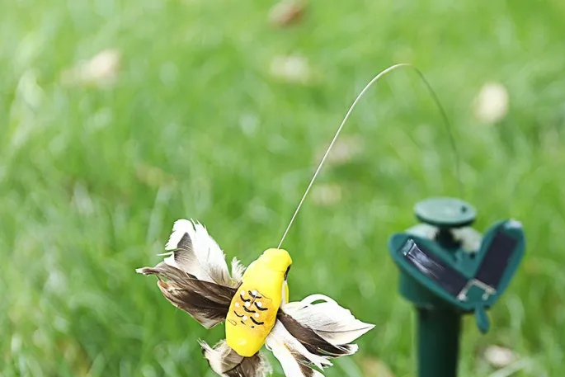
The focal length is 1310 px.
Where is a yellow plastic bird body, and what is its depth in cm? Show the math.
Position in the image: (257, 302)
Opposite edges: (238, 354), (279, 250)
Size in pixels = √((279 - 238)² + (354 - 250)²) = 112 px
Real size ≈ 6.4 cm
Distance from the camera = focal length × real size / size in pixels = 1310 × 6.4 / 112 = 74.9 cm
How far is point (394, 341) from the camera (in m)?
1.30
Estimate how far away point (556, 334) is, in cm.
130.6
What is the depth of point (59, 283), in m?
1.31
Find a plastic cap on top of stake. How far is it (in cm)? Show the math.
Position in the image: (445, 212)
Opposite edges: (415, 209), (476, 215)
Size in pixels = √((476 - 415)² + (215 - 209)²) = 61 px
Real size ≈ 4.2 cm
Distance from the camera = focal length × real size / size in pixels = 1310 × 4.2 / 61 = 90.2 cm
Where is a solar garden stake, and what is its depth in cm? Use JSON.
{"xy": [441, 303], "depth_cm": 90.3}
